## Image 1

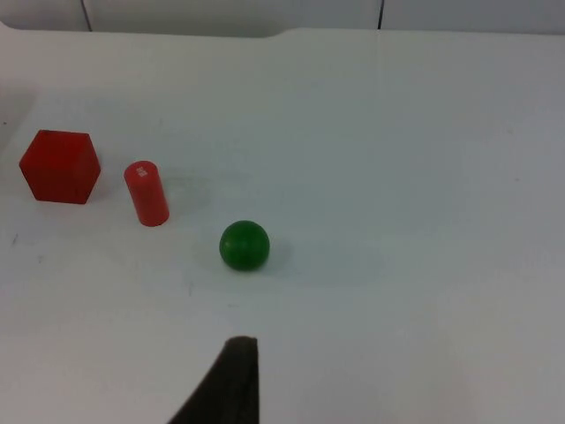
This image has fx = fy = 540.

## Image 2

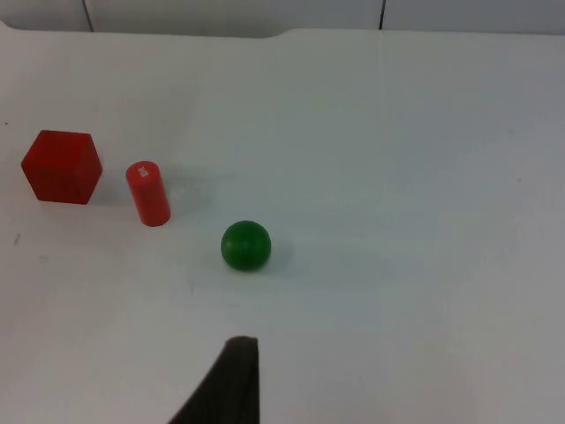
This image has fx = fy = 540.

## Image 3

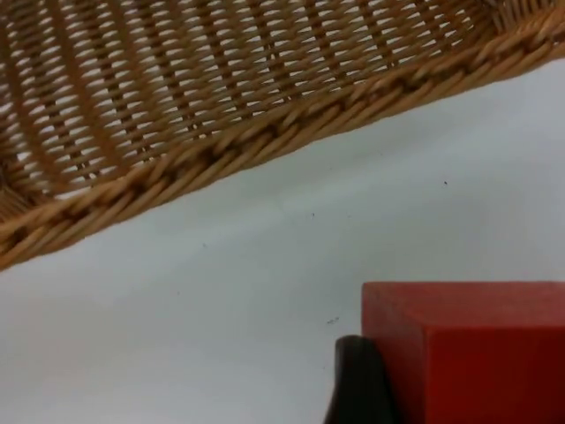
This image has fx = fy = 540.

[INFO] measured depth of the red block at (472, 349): 8.5 centimeters
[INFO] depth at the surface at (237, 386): 43.5 centimeters
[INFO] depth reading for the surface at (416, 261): 48.8 centimeters
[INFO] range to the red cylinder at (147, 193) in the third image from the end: 47.1 centimeters
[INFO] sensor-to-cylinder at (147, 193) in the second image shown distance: 47.1 centimeters
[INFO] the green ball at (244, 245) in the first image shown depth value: 44.7 centimeters
